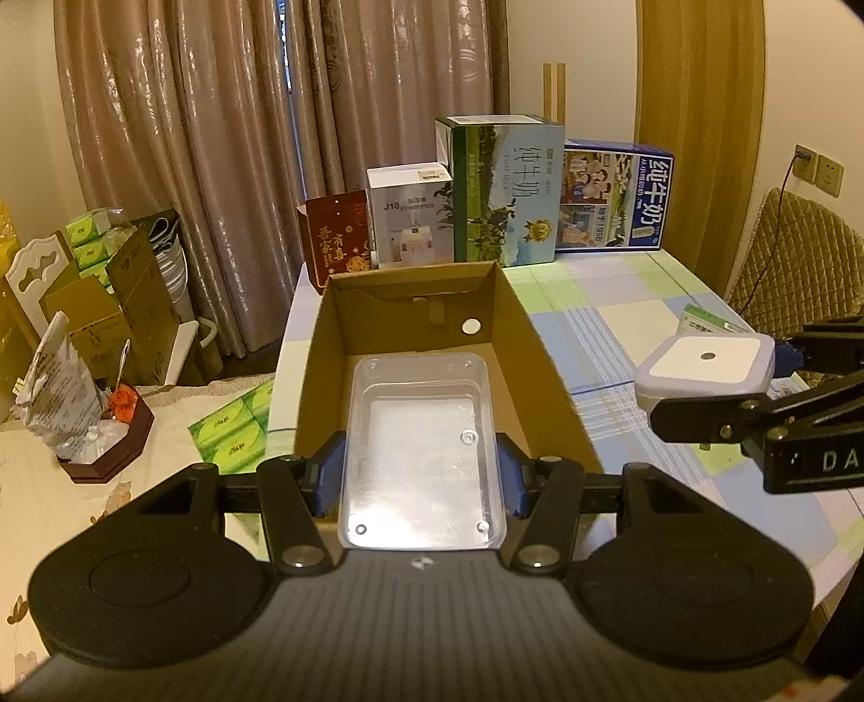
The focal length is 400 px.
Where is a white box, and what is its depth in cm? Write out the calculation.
Pixel: (409, 198)
Endpoints: (371, 217), (451, 212)
Apparent span = √((451 − 371)² + (217 − 212)²) = 80 px
True span ≈ 13.5 cm
Distance from the camera = focal length × true span ÷ apparent span = 400 × 13.5 ÷ 80 = 67.5 cm
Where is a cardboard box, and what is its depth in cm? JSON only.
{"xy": [502, 162], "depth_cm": 61.7}
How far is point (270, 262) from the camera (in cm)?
164.9
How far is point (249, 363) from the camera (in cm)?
174.5
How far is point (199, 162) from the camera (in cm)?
128.4
